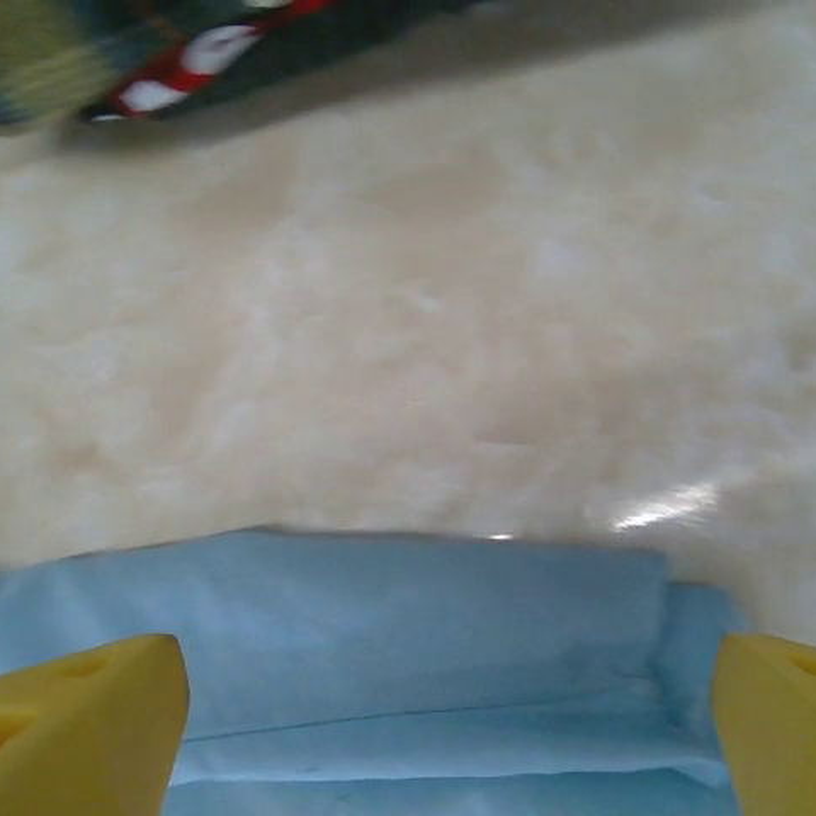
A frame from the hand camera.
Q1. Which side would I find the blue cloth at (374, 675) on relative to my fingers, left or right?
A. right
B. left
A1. B

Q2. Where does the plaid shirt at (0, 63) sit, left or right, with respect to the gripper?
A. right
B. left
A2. B

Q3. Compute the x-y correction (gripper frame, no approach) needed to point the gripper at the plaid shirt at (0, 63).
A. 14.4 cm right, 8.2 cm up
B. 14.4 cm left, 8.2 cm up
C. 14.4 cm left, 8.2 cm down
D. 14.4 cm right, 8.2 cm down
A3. B

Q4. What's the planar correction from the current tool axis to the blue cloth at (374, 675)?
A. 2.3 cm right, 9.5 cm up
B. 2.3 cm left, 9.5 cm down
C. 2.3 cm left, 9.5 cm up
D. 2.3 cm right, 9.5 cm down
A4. B

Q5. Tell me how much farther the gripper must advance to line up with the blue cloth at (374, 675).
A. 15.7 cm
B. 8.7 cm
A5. B

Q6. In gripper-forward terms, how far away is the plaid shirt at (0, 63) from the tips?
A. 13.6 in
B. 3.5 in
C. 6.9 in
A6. C

